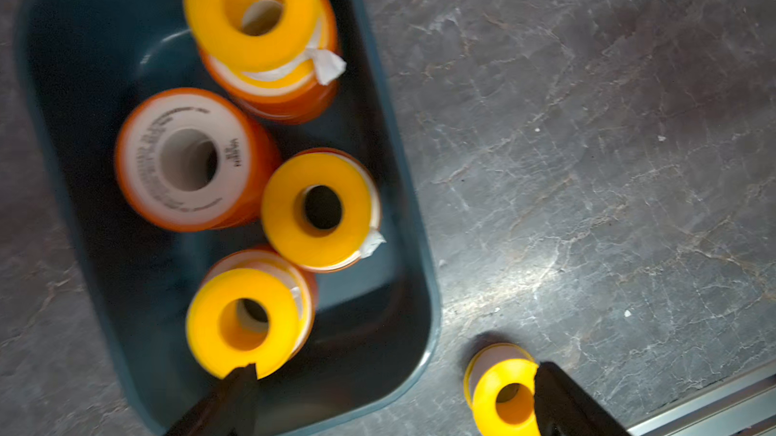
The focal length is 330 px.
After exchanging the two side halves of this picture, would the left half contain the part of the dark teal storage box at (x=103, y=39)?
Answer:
No.
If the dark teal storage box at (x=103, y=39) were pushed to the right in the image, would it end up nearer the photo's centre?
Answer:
Yes.
